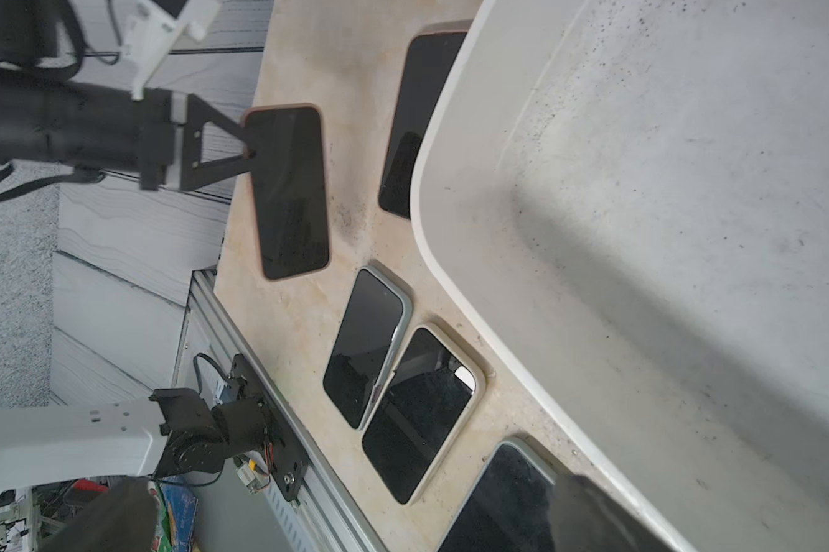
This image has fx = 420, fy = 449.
Operator: Quick check: width of the phone at x=439, y=383?
[A] 4.1 cm
[B] 7.6 cm
[C] 14.3 cm
[D] 2.2 cm
Robot: [B]
